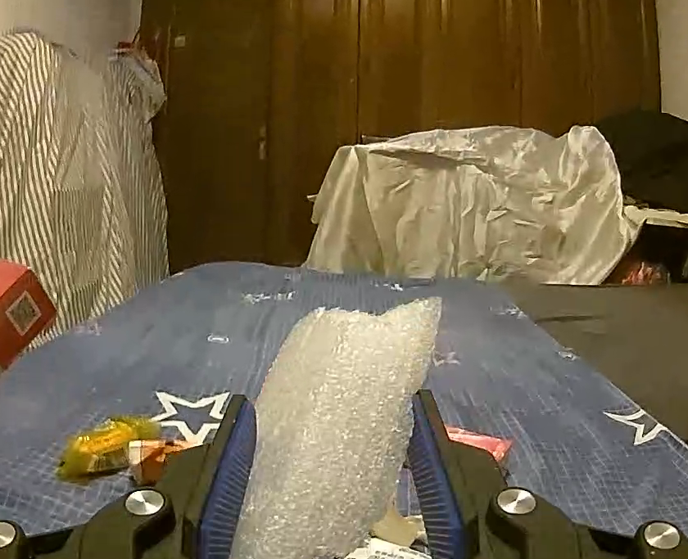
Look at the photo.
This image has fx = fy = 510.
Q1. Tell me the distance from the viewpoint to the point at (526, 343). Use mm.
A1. 891 mm

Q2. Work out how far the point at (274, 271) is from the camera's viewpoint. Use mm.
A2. 1387 mm

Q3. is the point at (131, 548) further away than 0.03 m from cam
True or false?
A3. true

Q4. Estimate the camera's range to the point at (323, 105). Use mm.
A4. 2125 mm

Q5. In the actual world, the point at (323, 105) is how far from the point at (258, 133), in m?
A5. 0.639 m

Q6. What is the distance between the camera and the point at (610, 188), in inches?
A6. 62.2 in

